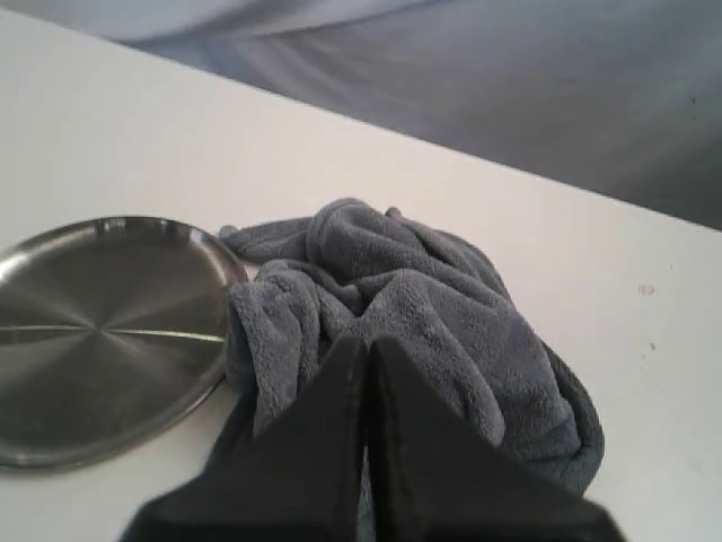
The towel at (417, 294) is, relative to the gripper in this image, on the right.
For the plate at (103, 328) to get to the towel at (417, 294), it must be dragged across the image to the right.
